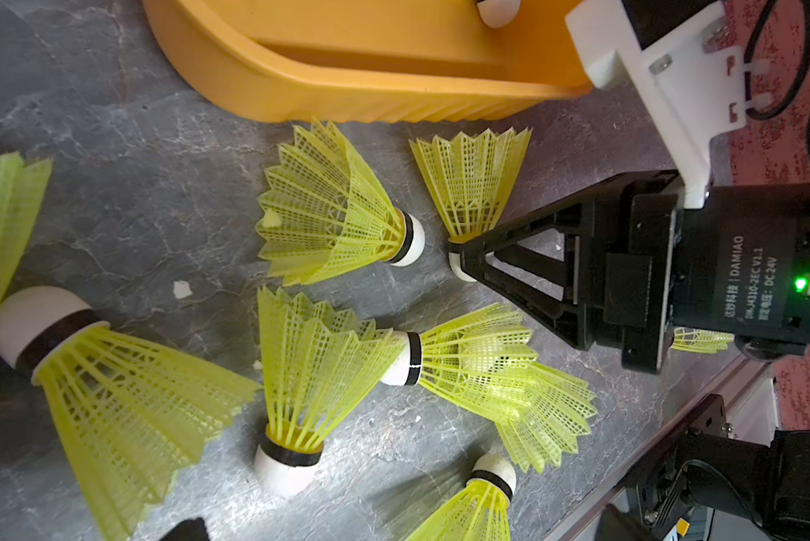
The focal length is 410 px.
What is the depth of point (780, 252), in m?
0.141
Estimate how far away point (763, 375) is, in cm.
56.0
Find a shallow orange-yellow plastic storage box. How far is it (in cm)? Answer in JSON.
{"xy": [347, 34], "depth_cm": 21.1}
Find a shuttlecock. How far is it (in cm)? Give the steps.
Pixel: (139, 401)
Opposite edges: (2, 304), (184, 467)
Apparent size = sqrt((184 - 2)^2 + (467 - 304)^2) = 244 px
True size ≈ 7.4 cm
Depth = focal length * true size / apparent size = 410 * 7.4 / 244 = 12.4 cm
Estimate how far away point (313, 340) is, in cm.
14.7
